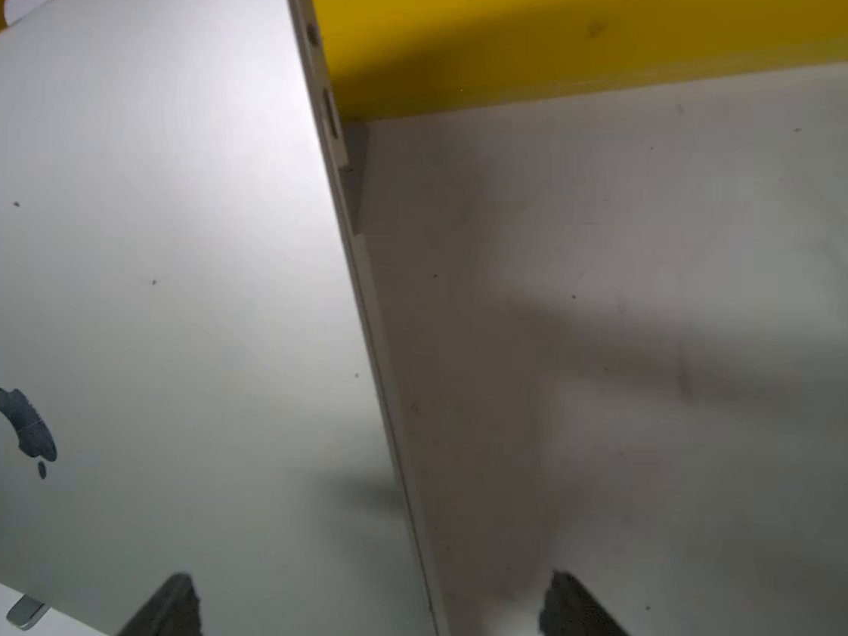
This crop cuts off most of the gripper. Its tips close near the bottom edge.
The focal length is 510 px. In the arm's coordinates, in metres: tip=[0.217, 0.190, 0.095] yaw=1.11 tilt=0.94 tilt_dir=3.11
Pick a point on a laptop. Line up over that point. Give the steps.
Laptop: at (72, 235)
Going straight down, the gripper lands at: (411, 591)
Gap right in the image ≈ -0.066 m
Gap up in the image ≈ 0.073 m
Image right, in the arm's axes = (cos(yaw), sin(yaw)) = (cos(1.11), sin(1.11)) = (0.445, 0.896)
Image up, in the arm's axes = (-sin(yaw), cos(yaw)) = (-0.896, 0.445)
Move = gap right × image right + gap up × image up = -0.066 × (0.445, 0.896) + 0.073 × (-0.896, 0.445) = (-0.095, -0.027) m
New position = tip + move = (0.217, 0.190) + (-0.095, -0.027) = (0.122, 0.163) m
Length of the move = √((-0.095)² + (-0.027)²) = 0.099 m
Already lined up (within 0.02 m)? 0.099 ≥ 0.02, so no
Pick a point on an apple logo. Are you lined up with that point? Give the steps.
Apple logo: at (36, 443)
Going straight down, the gripper lands at: (411, 591)
Gap right in the image ≈ -0.139 m
Gap up in the image ≈ 0.035 m
Image right, in the arm's axes = (cos(yaw), sin(yaw)) = (cos(1.11), sin(1.11)) = (0.445, 0.896)
Image up, in the arm's axes = (-sin(yaw), cos(yaw)) = (-0.896, 0.445)
Move = gap right × image right + gap up × image up = -0.139 × (0.445, 0.896) + 0.035 × (-0.896, 0.445) = (-0.093, -0.109) m
New position = tip + move = (0.217, 0.190) + (-0.093, -0.109) = (0.124, 0.081) m
Length of the move = √((-0.093)² + (-0.109)²) = 0.143 m
Lined up (within 0.02 m)? 0.143 ≥ 0.02, so no
